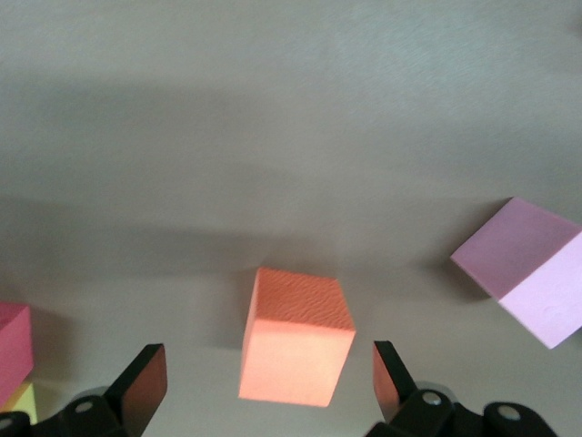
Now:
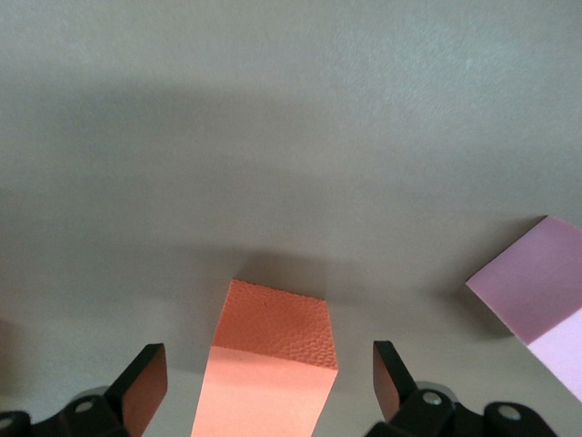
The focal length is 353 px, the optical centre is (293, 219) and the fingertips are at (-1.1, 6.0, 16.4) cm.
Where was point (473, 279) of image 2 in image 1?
[455, 253]
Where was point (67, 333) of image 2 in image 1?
[115, 321]
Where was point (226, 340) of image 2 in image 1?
[265, 315]
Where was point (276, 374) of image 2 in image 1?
[306, 339]
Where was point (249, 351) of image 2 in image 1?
[285, 322]
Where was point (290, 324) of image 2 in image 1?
[312, 299]
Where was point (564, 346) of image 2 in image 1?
[526, 298]
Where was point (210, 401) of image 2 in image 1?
[254, 364]
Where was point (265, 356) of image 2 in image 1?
[297, 325]
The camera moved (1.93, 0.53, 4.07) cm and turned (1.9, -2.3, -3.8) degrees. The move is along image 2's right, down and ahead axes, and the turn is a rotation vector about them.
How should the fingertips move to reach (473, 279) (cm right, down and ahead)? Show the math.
Same point in image 1: (455, 253)
Lens distortion: small
Corrected for the turn = (455, 253) rotated by (-1.9, 2.3, 3.8) degrees = (470, 277)
Shift in x = 470 - 473 = -3 px, too small to triangulate
Depth ≈ 21.4 cm
Right of the camera = (x - centre x) * depth / focal length = (473 - 293) * 21.4 / 353 = 10.9 cm
Down from the camera = (y - centre y) * depth / focal length = (279 - 219) * 21.4 / 353 = 3.6 cm
From the fingertips = (right, down, depth) - fingertips = (10.9, 3.6, 21.4) - (-1.1, 6.0, 16.4) = (12.0, -2.4, 5.0) cm
Between the fingers? no
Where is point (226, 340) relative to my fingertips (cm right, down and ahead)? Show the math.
Same point in image 1: (265, 315)
Lens distortion: small
Corrected for the turn = (265, 315) rotated by (-1.9, 2.3, 3.8) degrees = (272, 326)
Shift in x = 272 - 226 = 46 px
Pixels from centre = 272 - 293 = -21 px
Depth = (focal length * move right - pixels from centre * move ahead) / shift = (353 * 1.93 - (-21) * 4.07) / 46 = (681.29 - (-85.47)) / 46 = 766.76 / 46 = 16.7 cm
Right of the camera = (x - centre x) * depth / focal length = (226 - 293) * 16.7 / 353 = -3.2 cm
Down from the camera = (y - centre y) * depth / focal length = (340 - 219) * 16.7 / 353 = 5.7 cm
From the fingertips = (right, down, depth) - fingertips = (-3.2, 5.7, 16.7) - (-1.1, 6.0, 16.4) = (-2.1, -0.3, 0.3) cm
Between the fingers? maybe
